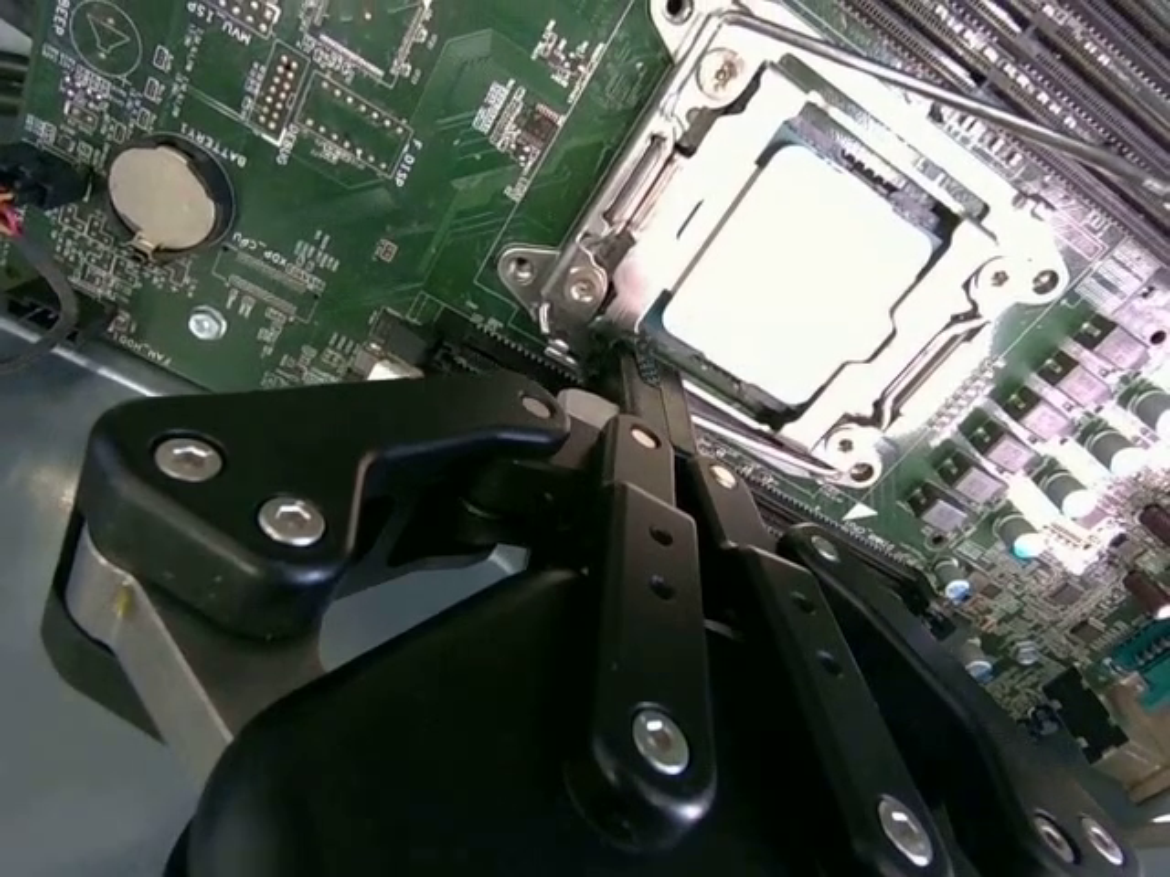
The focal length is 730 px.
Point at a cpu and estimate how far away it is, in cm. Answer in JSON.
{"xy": [803, 258], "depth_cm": 14.0}
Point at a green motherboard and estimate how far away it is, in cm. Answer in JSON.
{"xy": [331, 181], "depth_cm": 14.3}
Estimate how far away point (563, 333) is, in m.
0.15
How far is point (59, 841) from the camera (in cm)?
23.4
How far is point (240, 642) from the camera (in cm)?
7.1
